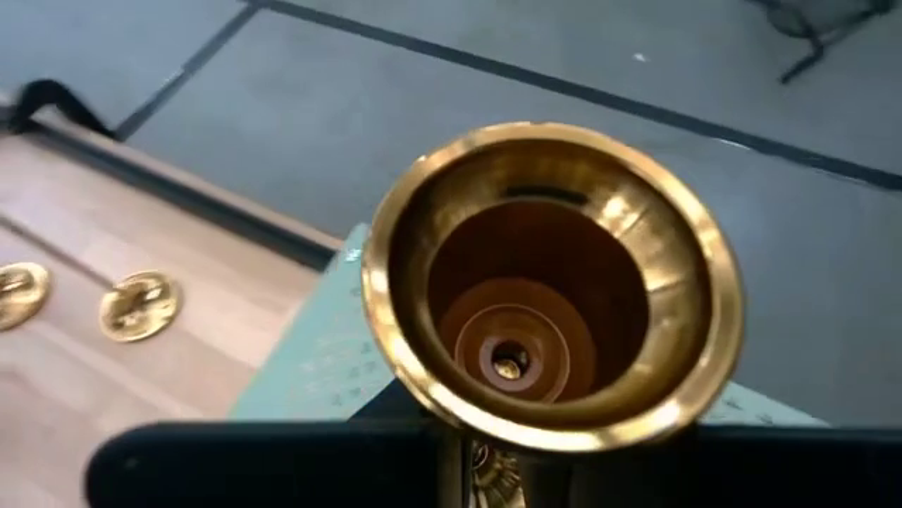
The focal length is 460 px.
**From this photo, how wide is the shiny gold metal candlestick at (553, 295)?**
52 mm

